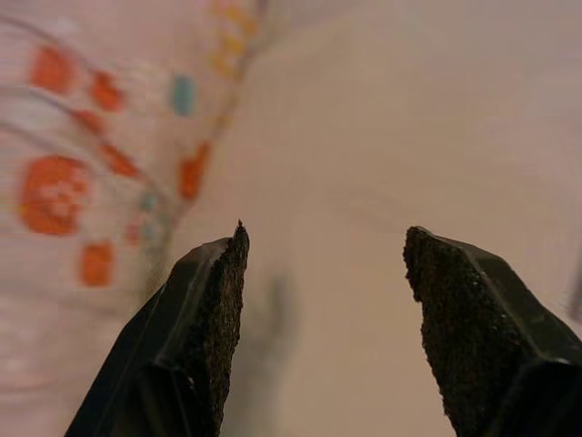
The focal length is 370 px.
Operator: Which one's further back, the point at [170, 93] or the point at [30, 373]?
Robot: The point at [170, 93]
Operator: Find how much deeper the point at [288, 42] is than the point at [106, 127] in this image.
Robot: 12.3 cm
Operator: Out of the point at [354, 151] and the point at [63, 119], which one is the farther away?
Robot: The point at [354, 151]
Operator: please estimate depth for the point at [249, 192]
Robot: 25.2 cm
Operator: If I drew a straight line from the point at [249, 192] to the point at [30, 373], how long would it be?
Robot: 15.2 cm
